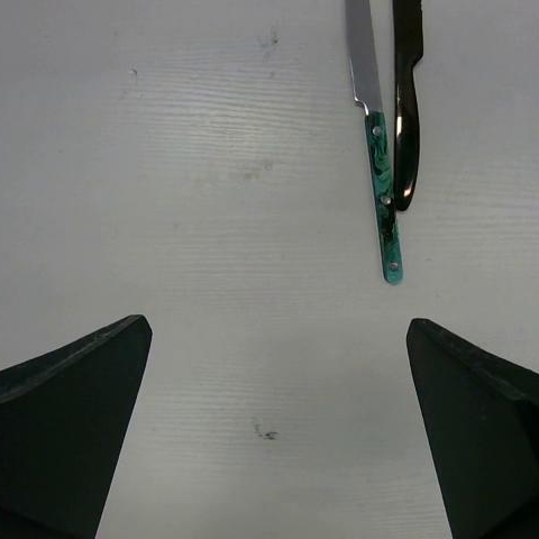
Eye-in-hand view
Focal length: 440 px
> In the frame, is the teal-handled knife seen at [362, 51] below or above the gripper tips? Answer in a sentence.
The teal-handled knife seen at [362, 51] appears above the gripper tips in the frame.
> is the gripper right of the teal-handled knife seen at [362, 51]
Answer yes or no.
No
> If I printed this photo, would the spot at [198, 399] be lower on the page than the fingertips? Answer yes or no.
Yes.
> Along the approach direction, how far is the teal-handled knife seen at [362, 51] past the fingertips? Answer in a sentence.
Moving straight along its axis, the tool tip reaches the level of the teal-handled knife seen at [362, 51] after 0.217 m.
